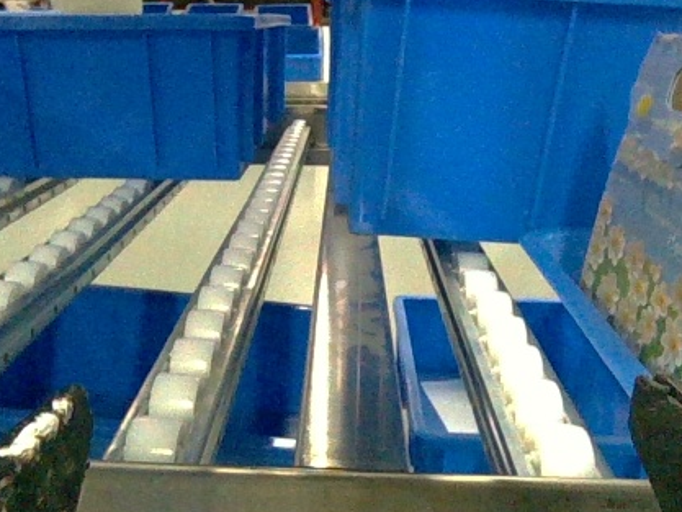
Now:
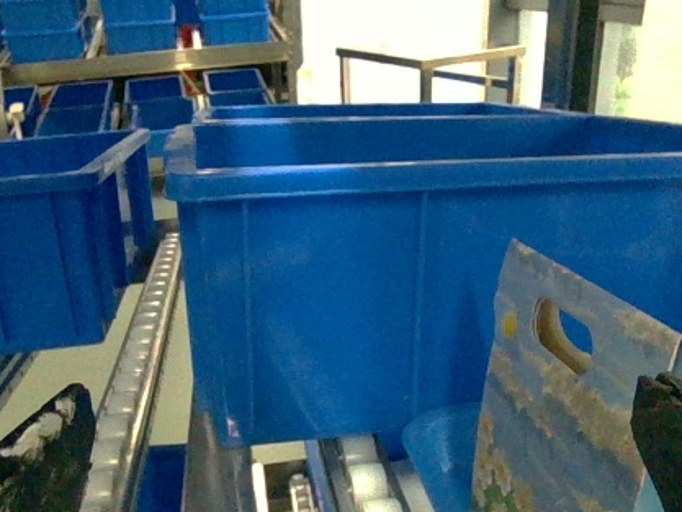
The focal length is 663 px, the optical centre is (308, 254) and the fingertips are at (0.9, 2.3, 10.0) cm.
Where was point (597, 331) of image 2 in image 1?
out of view
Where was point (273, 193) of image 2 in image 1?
out of view
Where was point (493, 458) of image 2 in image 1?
[608, 237]
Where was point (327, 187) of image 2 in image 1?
out of view
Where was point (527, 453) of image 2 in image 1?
[645, 212]
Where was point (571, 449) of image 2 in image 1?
out of view
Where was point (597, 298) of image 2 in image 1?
out of view
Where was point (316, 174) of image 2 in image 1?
out of view
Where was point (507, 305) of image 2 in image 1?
[644, 89]
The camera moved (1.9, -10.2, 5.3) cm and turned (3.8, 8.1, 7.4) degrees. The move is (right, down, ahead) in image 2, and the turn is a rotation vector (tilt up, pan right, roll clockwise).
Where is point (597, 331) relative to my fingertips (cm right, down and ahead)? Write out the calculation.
In image 1: out of view, so can't triangulate
Depth ≈ 23.5 cm
Right of the camera = (x − centre x) × depth / focal length = (597 − 308) × 23.5 / 663 = 10.2 cm
Down from the camera = (y − centre y) × depth / focal length = (331 − 254) × 23.5 / 663 = 2.7 cm
From the fingertips = (right, down, depth) − fingertips = (10.2, 2.7, 23.5) − (0.9, 2.3, 10.0) = (9.3, 0.4, 13.5) cm
Would the fingertips close on that exact spot? no
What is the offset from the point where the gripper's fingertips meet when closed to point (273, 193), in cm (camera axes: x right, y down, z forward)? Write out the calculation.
In image 1: out of view, so can't triangulate
Depth ≈ 34.6 cm
Right of the camera = (x − centre x) × depth / focal length = (273 − 308) × 34.6 / 663 = -1.8 cm
Down from the camera = (y − centre y) × depth / focal length = (193 − 254) × 34.6 / 663 = -3.2 cm
From the fingertips = (right, down, depth) − fingertips = (-1.8, -3.2, 34.6) − (0.9, 2.3, 10.0) = (-2.7, -5.5, 24.6) cm
Would the fingertips close on that exact spot? no
